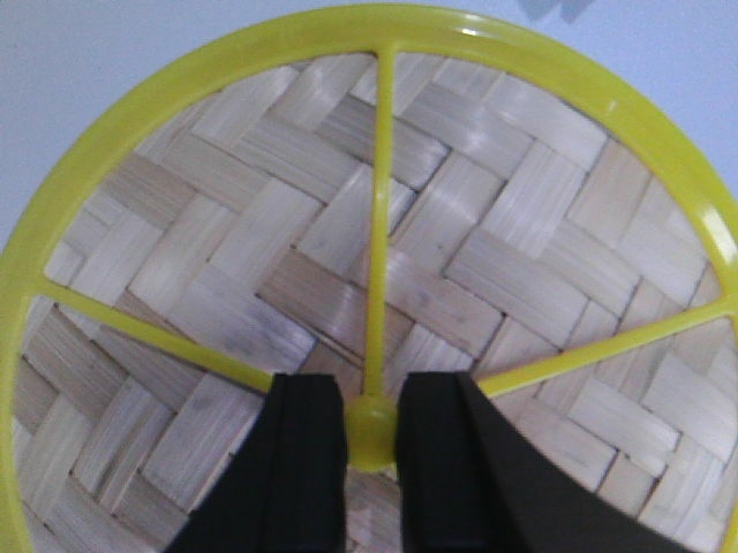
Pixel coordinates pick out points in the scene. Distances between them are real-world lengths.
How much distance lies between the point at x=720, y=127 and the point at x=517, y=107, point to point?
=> 229 mm.
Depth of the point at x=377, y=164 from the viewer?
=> 150 mm.
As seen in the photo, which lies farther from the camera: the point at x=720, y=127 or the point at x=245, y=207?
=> The point at x=720, y=127.
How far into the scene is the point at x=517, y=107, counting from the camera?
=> 160 mm.
